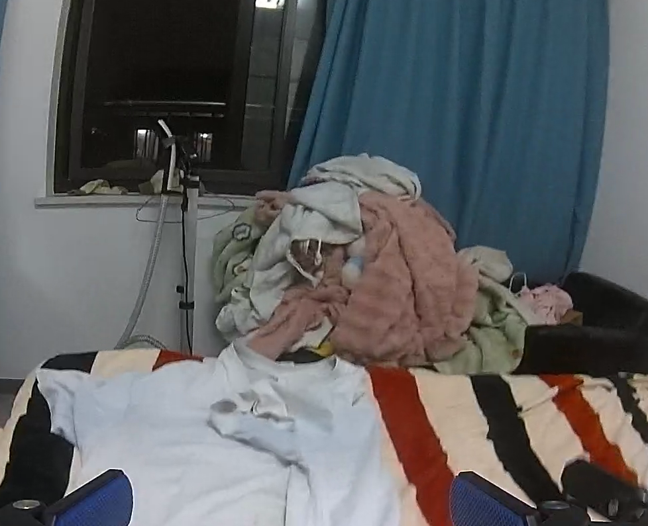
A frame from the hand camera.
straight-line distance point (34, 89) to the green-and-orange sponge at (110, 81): not found
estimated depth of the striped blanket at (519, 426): 0.83 meters
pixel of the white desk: not in view
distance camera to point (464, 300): 1.57 meters
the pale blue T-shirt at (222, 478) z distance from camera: 0.57 meters
